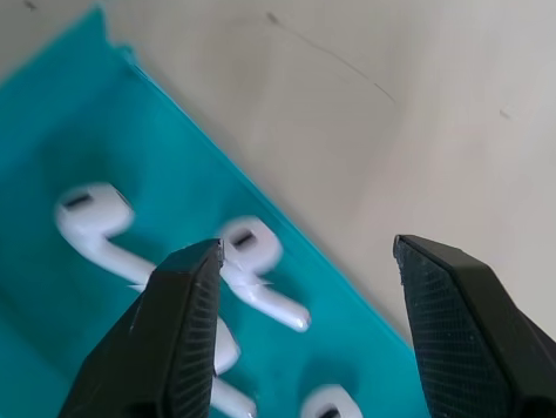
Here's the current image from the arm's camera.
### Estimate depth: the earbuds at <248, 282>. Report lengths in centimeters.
It's about 13.2 centimeters away.

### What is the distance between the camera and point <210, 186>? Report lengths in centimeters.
Roughly 13.7 centimeters.

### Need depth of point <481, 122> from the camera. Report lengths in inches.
6.4 inches from the camera.

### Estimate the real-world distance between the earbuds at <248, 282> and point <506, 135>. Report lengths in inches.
4.2 inches

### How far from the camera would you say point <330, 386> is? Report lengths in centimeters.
The depth is 14.2 centimeters.

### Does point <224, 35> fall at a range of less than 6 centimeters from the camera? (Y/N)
N

